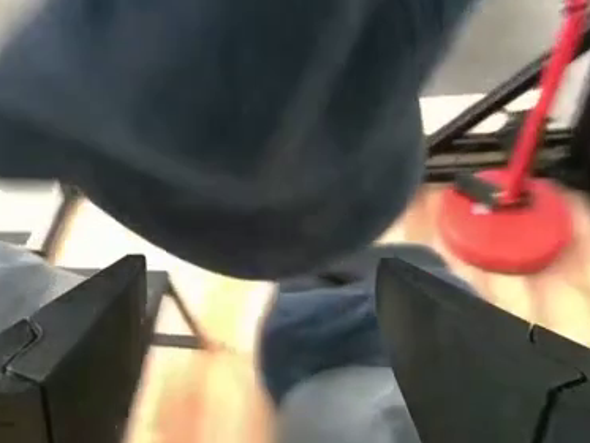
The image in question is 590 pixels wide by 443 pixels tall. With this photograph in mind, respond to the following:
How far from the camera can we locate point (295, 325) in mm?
534

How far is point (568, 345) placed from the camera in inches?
2.93

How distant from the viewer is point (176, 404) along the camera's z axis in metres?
0.577

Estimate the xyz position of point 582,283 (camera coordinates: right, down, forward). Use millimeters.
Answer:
(318, 69, 625)

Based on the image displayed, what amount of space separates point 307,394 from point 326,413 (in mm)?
29

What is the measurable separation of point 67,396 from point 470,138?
74.4 cm

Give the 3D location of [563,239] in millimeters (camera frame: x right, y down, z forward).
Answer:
(304, 20, 636)

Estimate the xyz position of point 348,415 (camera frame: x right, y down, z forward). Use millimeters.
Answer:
(47, 179, 491)

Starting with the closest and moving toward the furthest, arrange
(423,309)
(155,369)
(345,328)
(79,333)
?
(79,333)
(423,309)
(345,328)
(155,369)

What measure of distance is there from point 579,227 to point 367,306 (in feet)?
1.004

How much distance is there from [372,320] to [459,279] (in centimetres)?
12.0

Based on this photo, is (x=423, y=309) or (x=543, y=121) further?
(x=543, y=121)

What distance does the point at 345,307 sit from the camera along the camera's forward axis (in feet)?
1.769

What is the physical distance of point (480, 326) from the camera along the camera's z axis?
0.078m

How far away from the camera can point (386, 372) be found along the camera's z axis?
0.525 meters

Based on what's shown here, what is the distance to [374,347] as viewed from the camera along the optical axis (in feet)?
1.759

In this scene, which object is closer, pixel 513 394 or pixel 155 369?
pixel 513 394

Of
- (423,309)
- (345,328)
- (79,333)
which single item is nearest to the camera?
(79,333)

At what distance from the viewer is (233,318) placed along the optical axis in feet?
2.105

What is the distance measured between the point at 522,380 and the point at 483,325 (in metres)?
0.012

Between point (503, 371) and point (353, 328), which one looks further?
point (353, 328)

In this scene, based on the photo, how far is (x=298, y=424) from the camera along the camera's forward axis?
497mm

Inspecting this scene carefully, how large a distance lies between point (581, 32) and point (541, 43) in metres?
1.835
